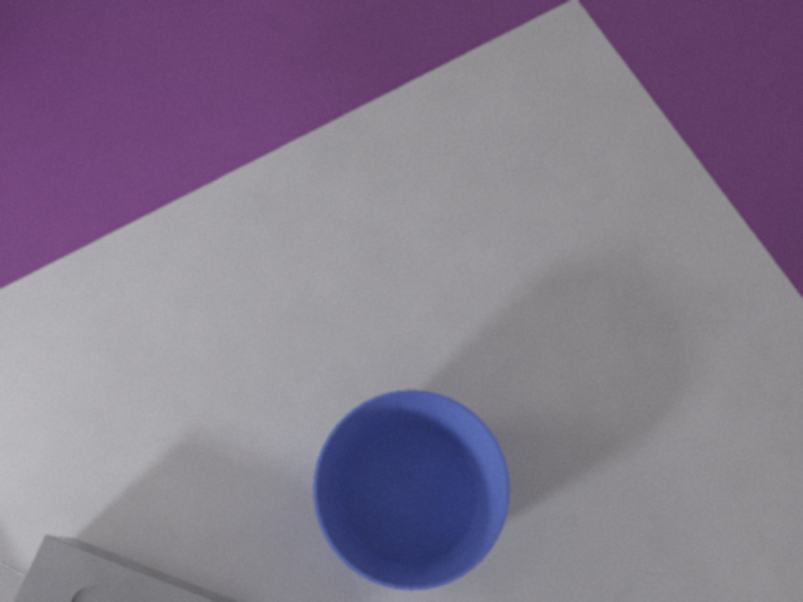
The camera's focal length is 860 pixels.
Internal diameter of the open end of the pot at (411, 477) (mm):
173
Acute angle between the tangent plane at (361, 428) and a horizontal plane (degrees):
77
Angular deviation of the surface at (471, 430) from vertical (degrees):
12
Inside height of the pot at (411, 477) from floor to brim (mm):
90
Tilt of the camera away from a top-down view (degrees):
18
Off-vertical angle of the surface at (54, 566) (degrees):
90
